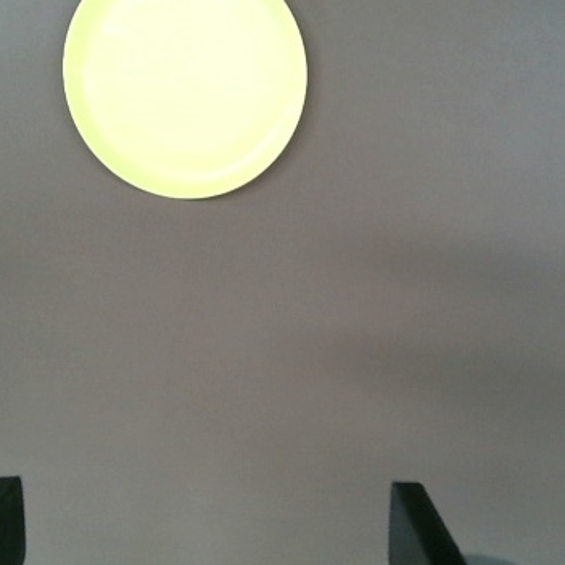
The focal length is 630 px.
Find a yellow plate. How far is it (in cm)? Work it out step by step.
Pixel: (184, 68)
Edge pixels: (63, 71), (306, 71)
Span in the image = 306 - 63 = 243 px
Real span ≈ 18.5 cm
Depth = focal length * real span / span in the image = 630 * 18.5 / 243 = 48.0 cm
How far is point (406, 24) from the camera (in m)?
0.472
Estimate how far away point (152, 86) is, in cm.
48.6
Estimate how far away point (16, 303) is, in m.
0.544
